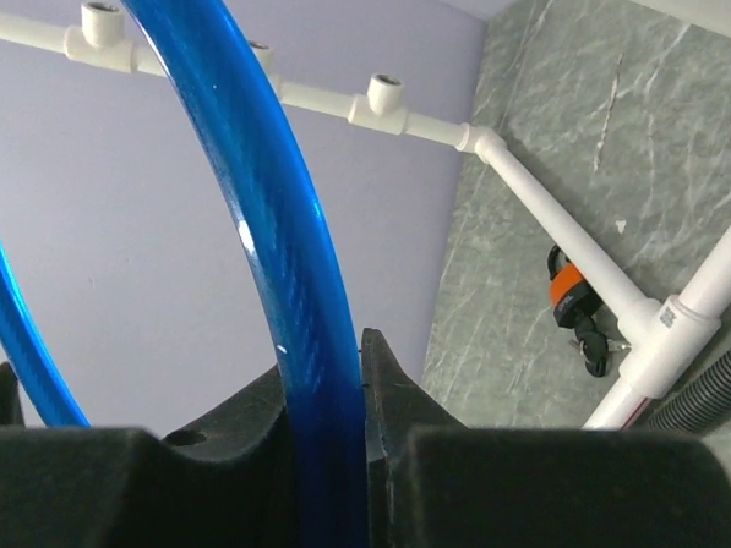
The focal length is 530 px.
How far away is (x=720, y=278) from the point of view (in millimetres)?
317

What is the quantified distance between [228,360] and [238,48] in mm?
682

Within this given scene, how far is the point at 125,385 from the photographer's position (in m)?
0.69

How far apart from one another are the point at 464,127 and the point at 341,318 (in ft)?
1.92

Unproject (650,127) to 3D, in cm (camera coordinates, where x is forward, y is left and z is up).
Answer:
(41.9, -22.7, 11.6)

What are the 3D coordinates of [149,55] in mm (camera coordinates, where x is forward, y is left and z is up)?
(540, 221, 224)

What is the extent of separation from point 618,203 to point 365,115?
0.939 ft

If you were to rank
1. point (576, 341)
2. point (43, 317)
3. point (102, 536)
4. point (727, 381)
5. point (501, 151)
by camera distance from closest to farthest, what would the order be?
point (102, 536)
point (727, 381)
point (576, 341)
point (501, 151)
point (43, 317)

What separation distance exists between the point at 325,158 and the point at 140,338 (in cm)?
33.9

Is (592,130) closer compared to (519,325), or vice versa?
(592,130)

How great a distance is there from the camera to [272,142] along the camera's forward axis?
0.08m

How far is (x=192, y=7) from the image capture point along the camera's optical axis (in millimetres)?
76

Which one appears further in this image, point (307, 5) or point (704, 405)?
point (307, 5)

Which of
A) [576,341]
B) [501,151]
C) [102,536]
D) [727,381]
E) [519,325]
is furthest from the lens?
[501,151]

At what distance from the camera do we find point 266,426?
0.08 meters

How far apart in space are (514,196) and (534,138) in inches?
2.58

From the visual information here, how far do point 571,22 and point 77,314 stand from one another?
66.4cm

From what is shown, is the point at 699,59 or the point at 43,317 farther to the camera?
the point at 43,317

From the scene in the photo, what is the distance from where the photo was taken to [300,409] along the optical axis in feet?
0.28

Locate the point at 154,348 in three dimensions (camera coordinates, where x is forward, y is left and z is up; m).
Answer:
(0.695, 0.276, -0.097)

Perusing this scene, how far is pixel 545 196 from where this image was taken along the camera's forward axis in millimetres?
507

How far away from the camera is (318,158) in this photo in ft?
2.35

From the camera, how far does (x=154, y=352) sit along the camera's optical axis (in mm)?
696
